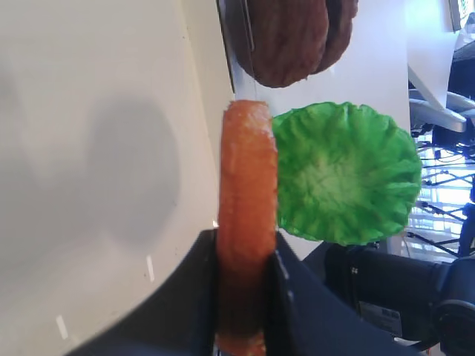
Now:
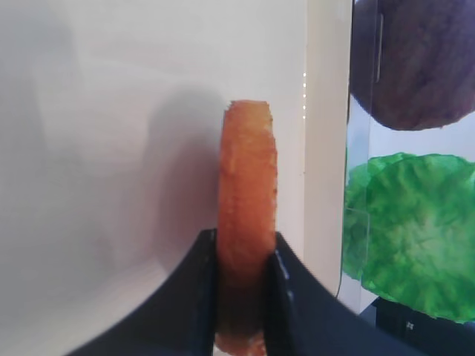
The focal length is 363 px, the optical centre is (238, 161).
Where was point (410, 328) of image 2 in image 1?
[355, 272]
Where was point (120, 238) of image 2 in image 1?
[30, 197]
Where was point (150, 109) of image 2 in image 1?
[39, 88]
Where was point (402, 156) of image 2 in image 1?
[293, 111]
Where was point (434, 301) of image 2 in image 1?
[343, 231]
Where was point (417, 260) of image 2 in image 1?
[321, 198]
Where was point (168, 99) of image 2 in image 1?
[55, 79]
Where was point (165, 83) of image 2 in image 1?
[49, 66]
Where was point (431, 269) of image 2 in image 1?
[333, 203]
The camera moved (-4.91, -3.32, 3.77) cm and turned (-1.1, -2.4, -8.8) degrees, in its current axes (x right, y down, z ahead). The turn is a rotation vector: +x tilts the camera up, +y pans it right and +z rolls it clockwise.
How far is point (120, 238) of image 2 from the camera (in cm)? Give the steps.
Match in image 1: (30, 197)
Lens distortion: small
With the camera's turn undone = (30, 197) rotated by (1.1, 2.4, 8.8) degrees = (47, 159)
Parallax in y = 159 - 238 = -79 px
Pixels from centre = 159 - 161 = -2 px
Depth = (focal length * move down - pixels from centre * move ahead) / parallax = (363 * (-3.32) - (-2) * 3.77) / (-79) = (-1205.16 - (-7.54)) / (-79) = -1197.62 / (-79) = 15.2 cm
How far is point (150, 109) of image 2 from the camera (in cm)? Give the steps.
Match in image 1: (39, 88)
Lens distortion: small
With the camera's turn undone = (39, 88) rotated by (1.1, 2.4, 8.8) degrees = (71, 54)
Parallax in x = 71 - 150 = -79 px
Pixels from centre = 71 - 238 = -167 px
Depth = (focal length * move right - pixels from centre * move ahead) / parallax = (363 * (-4.91) - (-167) * 3.77) / (-79) = (-1782.33 - (-629.59)) / (-79) = -1152.74 / (-79) = 14.6 cm
